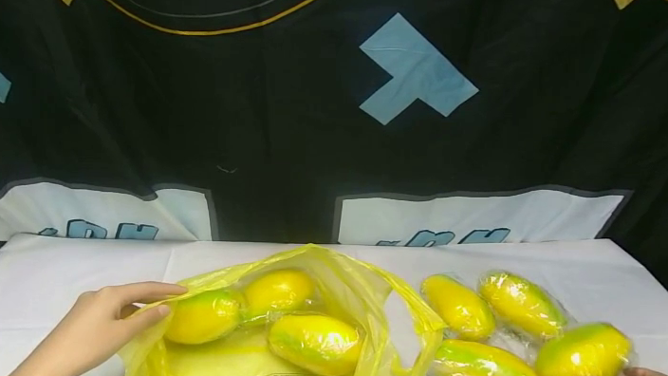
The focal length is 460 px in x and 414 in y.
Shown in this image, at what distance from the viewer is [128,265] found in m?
0.659

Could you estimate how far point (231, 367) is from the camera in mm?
533

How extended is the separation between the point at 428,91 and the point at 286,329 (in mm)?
351

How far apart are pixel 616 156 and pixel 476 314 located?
31.2 cm

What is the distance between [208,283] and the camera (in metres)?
0.467

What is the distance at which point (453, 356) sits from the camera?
50.5 cm

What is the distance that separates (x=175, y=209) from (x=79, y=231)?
0.178 m

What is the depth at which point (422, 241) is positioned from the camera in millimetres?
756

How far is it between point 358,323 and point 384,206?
0.228m

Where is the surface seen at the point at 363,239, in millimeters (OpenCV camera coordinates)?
(46, 93, 753)

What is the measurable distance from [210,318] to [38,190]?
0.367m

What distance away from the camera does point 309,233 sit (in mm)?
726

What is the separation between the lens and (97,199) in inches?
25.88

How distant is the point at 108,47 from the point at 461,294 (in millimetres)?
540

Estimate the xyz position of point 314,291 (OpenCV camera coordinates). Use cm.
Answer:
(-2.6, 14.9, 60.1)

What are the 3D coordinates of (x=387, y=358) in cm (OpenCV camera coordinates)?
(5.3, 19.1, 47.4)

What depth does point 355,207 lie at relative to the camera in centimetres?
69.5

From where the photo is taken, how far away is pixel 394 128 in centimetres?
58.8
